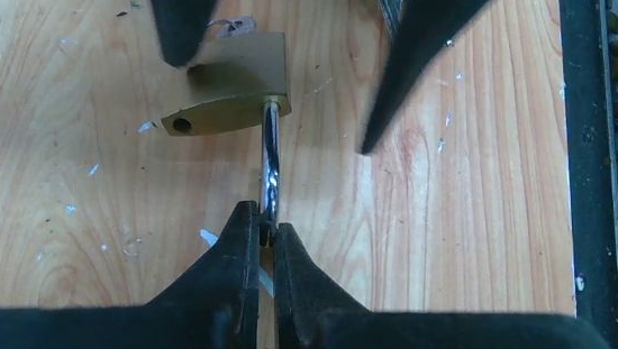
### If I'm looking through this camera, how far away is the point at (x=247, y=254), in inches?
4.3 in

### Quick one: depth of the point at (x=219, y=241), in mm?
114 mm

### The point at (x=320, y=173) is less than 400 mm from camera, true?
yes

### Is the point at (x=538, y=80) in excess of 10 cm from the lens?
yes

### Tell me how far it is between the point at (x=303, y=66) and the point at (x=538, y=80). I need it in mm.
86 mm

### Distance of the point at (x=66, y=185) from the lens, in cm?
14.7 cm

